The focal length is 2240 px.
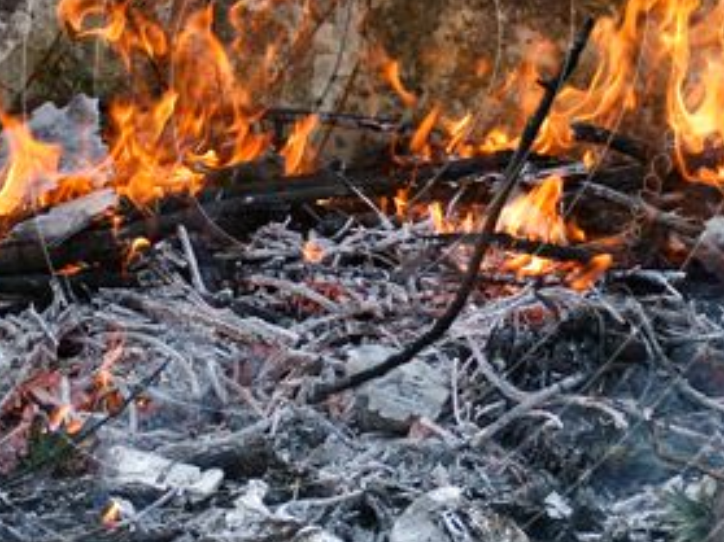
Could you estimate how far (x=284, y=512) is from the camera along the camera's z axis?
3.84m

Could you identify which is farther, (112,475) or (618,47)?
(618,47)

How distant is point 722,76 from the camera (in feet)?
16.3

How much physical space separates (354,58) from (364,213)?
0.43 metres

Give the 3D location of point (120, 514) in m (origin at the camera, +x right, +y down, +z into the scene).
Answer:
(-0.41, 0.42, 3.86)

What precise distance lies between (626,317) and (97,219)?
1.08 m

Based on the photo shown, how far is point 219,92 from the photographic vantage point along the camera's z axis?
494 cm

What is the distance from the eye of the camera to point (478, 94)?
494 centimetres

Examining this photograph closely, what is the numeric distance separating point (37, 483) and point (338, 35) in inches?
55.1

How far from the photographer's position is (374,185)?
4678 millimetres

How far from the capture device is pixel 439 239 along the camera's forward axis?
4.51 m

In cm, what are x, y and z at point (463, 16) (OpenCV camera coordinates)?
(22, -56, 489)

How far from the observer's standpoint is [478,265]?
4.18m

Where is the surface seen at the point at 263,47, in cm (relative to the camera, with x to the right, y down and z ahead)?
(-22, -49, 493)

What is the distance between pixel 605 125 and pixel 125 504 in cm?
158

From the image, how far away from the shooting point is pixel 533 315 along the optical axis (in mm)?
4310

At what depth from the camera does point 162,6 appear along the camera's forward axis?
190 inches

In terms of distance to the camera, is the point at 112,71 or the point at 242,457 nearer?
the point at 242,457

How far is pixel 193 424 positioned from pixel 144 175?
33.6 inches

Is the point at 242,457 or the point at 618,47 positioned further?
the point at 618,47

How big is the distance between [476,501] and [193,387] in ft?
2.02
